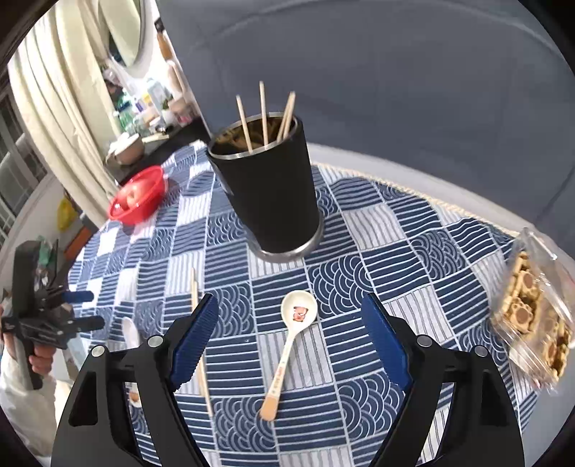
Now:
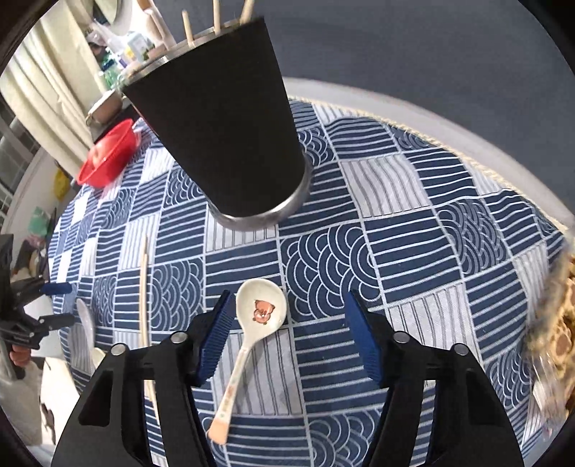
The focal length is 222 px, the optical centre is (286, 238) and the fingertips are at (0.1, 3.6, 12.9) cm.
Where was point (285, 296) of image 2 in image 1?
[315, 302]
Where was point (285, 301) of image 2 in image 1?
[315, 305]
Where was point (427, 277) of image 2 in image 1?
[406, 283]
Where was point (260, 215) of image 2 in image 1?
[291, 252]
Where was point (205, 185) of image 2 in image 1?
[257, 231]
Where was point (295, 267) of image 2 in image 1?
[319, 284]
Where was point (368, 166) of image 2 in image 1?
[362, 215]
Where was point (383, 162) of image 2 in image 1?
[372, 211]
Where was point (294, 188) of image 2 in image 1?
[313, 233]
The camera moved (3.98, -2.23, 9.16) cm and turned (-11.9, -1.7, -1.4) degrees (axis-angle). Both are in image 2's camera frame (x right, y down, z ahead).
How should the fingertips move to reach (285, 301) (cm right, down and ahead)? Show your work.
Same point in image 1: (315, 305)
Lens distortion: small
With the camera's turn undone = (315, 305) rotated by (11.9, 1.7, 1.4) degrees = (319, 258)
Shift in y = 258 - 301 = -43 px
Pixels from centre = 258 - 238 = 20 px
Depth = (focal length * move down - pixels from centre * move ahead) / shift = (222 * (-2.23) - 20 * 9.16) / (-43) = (-495.06 - 183.2) / (-43) = -678.26 / (-43) = 15.8 cm
Right of the camera = (x - centre x) * depth / focal length = (285 - 286) * 15.8 / 222 = -0.1 cm
Down from the camera = (y - centre y) * depth / focal length = (301 - 238) * 15.8 / 222 = 4.5 cm
From the fingertips = (right, down, depth) - fingertips = (-0.1, 4.5, 15.8) - (0.1, 3.6, 12.9) = (-0.2, 0.9, 2.9) cm
Between the fingers? no
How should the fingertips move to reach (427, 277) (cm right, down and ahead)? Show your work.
Same point in image 1: (406, 283)
Lens distortion: large, but it mostly cancels out here
With the camera's turn undone = (406, 283) rotated by (11.9, 1.7, 1.4) degrees = (411, 240)
Shift in y = 240 - 277 = -37 px
Pixels from centre = 240 - 238 = 2 px
Depth = (focal length * move down - pixels from centre * move ahead) / shift = (222 * (-2.23) - 2 * 9.16) / (-37) = (-495.06 - 18.32) / (-37) = -513.38 / (-37) = 13.9 cm
Right of the camera ~ 10.5 cm
Down from the camera ~ 2.9 cm
From the fingertips = (right, down, depth) - fingertips = (10.5, 2.9, 13.9) - (0.1, 3.6, 12.9) = (10.4, -0.7, 1.0) cm
Between the fingers? no
